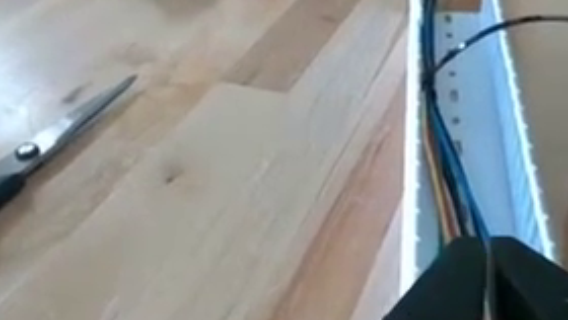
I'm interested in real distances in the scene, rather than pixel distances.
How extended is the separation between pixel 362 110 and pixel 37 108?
0.181 metres

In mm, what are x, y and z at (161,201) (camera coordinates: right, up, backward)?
(-55, -19, -323)

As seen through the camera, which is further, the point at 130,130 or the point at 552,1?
the point at 552,1

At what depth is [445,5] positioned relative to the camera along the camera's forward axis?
1.554ft

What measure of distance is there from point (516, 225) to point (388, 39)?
0.192m

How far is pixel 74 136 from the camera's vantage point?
37.1 centimetres

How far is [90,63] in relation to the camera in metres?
0.436

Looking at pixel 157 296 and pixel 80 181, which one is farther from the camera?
pixel 80 181

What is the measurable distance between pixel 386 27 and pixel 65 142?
21.4cm

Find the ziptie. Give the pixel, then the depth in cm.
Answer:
(540,19), 44.3 cm

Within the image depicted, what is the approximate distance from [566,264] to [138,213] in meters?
0.193

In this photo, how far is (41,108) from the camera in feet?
1.308

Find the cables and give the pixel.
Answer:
[451, 179]

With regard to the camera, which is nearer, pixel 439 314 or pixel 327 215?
pixel 439 314

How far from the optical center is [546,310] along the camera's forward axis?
7.2 cm

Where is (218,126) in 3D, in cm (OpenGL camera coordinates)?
(-3.4, 1.8, -36.9)

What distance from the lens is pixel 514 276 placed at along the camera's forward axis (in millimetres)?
83

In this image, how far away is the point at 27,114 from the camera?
394 millimetres

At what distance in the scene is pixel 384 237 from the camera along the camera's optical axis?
0.290 m
